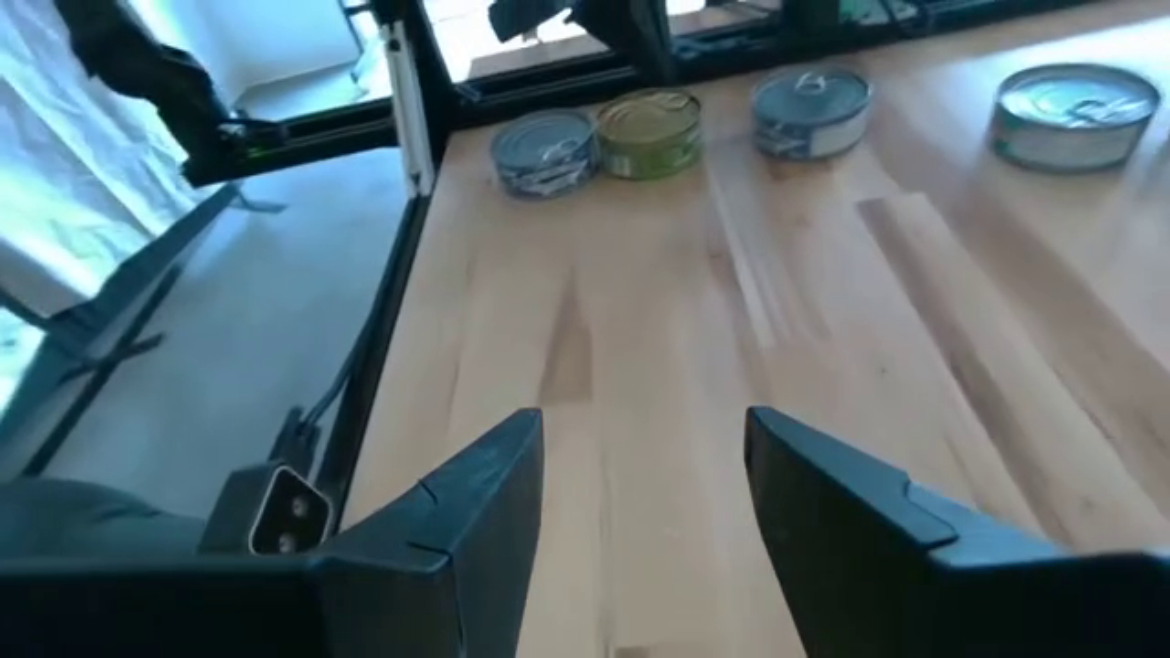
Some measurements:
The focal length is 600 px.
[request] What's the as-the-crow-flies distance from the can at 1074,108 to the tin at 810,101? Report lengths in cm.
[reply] 16.0 cm.
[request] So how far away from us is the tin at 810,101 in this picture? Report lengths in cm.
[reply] 43.8 cm.
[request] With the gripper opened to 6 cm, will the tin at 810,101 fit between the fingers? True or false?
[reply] False.
